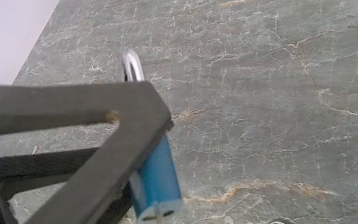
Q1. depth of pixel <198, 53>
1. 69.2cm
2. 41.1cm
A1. 2

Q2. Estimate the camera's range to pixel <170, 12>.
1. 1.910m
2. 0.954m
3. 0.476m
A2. 3

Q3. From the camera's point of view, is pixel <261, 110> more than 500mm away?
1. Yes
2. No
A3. 2

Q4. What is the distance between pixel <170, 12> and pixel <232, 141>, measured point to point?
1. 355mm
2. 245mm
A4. 2

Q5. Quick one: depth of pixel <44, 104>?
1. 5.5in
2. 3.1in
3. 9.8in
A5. 2

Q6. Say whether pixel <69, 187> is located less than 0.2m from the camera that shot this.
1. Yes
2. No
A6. 1

